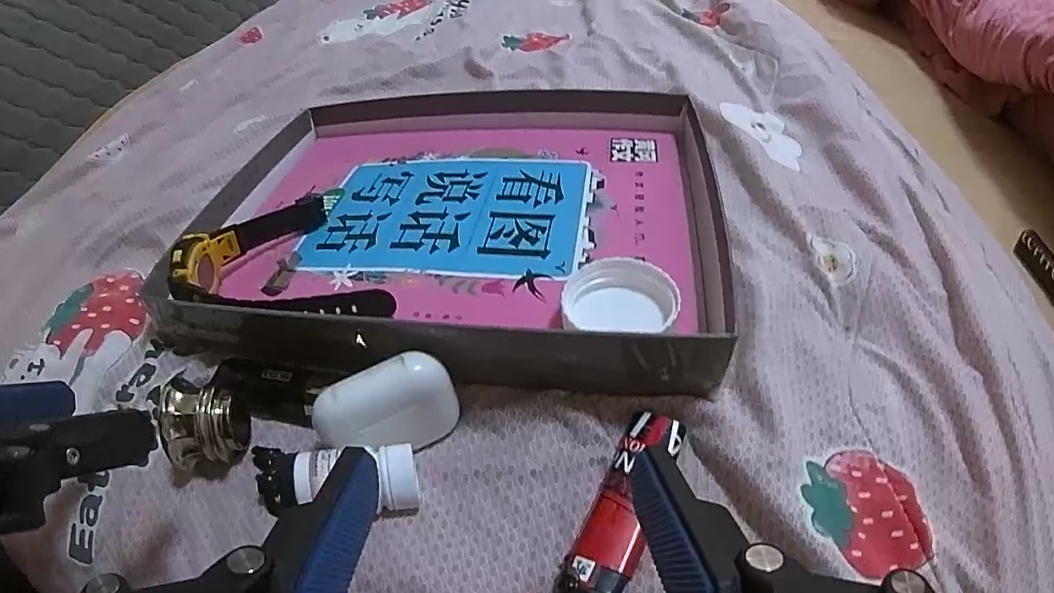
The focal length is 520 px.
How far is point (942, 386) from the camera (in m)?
0.188
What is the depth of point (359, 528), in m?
0.103
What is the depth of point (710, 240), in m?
0.239
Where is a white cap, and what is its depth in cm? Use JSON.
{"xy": [615, 292], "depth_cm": 22.4}
